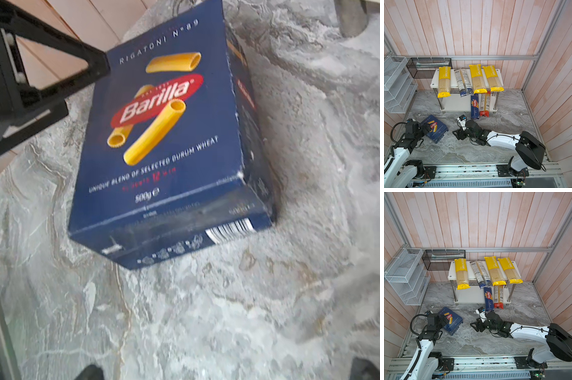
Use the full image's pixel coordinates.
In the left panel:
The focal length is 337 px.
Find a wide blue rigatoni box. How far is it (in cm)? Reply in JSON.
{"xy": [175, 155], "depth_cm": 23.1}
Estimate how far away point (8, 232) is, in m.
0.407
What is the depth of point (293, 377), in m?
0.203
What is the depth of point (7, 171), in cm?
47.4
